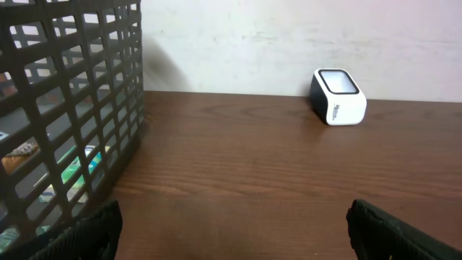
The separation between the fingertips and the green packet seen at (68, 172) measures 18.3 centimetres.
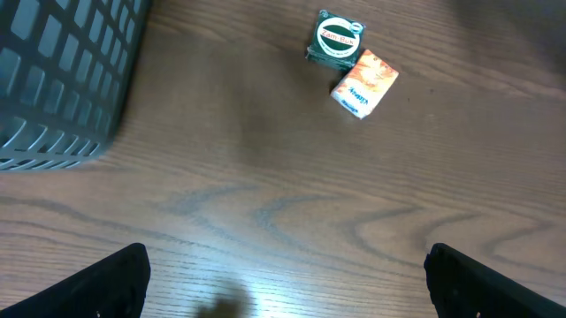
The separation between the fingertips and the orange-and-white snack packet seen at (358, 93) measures 29.8 centimetres.
